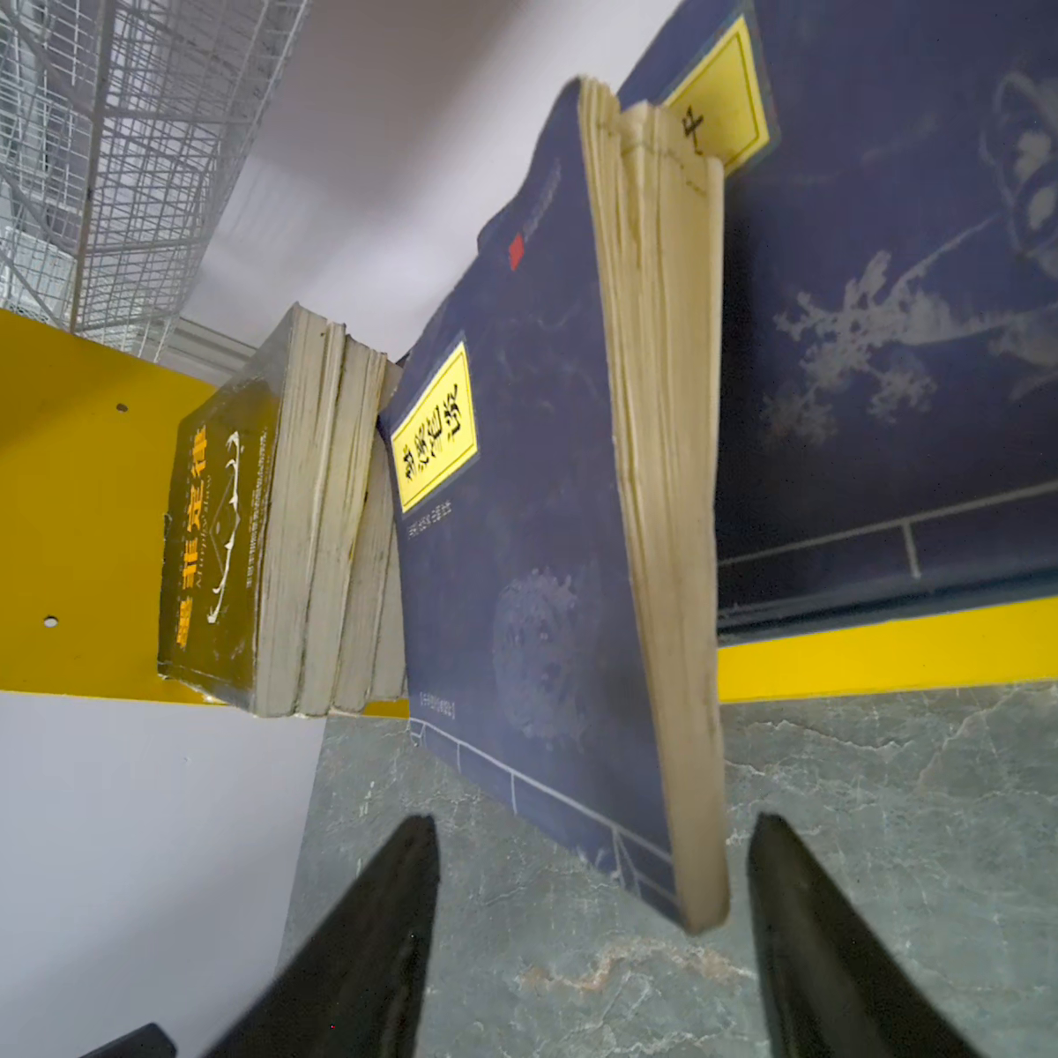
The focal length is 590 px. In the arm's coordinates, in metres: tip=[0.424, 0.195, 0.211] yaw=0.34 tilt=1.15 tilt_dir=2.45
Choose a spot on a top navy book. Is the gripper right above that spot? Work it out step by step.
Top navy book: at (531, 548)
Where the gripper would land: (632, 845)
Error right in the picture: about -0.021 m
Error up in the picture: about 0.054 m
Picture right, in the arm's axes = (cos(yaw), sin(yaw)) = (cos(0.34), sin(0.34)) = (0.943, 0.333)
Picture up, in the arm's axes = (-sin(yaw), cos(yaw)) = (-0.333, 0.943)
Move = error right * picture right + error up * picture up = -0.021 * (0.943, 0.333) + 0.054 * (-0.333, 0.943) = (-0.038, 0.044) m
Goal = tip + move = (0.424, 0.195) + (-0.038, 0.044) = (0.386, 0.239) m
Distance to move = sqrt((-0.038)^2 + 0.044^2) = 0.058 m
Lined up (within 0.02 m)? 0.058 >= 0.02, so no
